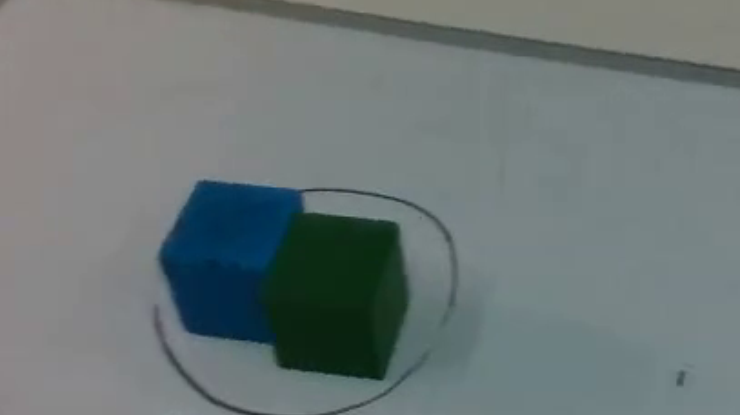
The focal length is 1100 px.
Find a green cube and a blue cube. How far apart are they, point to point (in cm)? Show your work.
Green cube: at (333, 295), depth: about 45.6 cm
Blue cube: at (215, 255), depth: about 47.1 cm
Offset in the image plane: about 5.5 cm
Depth offset = 47.1 - 45.6 = 1.5 cm
Distance = sqrt(offset in the image plane^2 + depth offset^2) = sqrt(5.5^2 + 1.5^2) = 5.7 cm
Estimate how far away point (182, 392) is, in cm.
49.4
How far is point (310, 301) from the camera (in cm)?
45.7
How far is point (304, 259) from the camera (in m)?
0.470
